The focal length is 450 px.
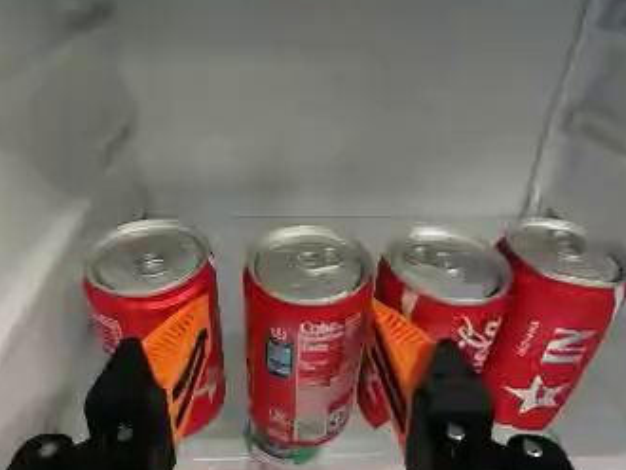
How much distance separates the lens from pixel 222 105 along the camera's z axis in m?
0.382

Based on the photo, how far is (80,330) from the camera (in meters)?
0.259

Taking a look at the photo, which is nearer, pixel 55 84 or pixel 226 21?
pixel 55 84

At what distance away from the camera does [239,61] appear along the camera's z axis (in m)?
0.366

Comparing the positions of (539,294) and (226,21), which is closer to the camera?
(539,294)

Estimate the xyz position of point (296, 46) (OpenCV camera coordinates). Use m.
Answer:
(-0.014, -0.151, 0.364)

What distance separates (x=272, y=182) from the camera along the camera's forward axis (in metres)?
0.423

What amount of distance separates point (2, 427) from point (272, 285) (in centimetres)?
13.1

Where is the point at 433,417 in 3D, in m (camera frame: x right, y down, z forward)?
(0.032, 0.050, 0.124)

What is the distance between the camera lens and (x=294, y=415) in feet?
0.694

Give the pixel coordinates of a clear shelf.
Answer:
(611, 467)

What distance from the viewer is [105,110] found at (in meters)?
0.307

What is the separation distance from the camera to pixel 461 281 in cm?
19.3

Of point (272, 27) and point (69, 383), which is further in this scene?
point (272, 27)

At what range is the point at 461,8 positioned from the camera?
0.360m

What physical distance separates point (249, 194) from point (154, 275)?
0.247 m

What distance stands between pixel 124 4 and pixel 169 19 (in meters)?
0.034

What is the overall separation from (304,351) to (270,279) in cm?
3.4
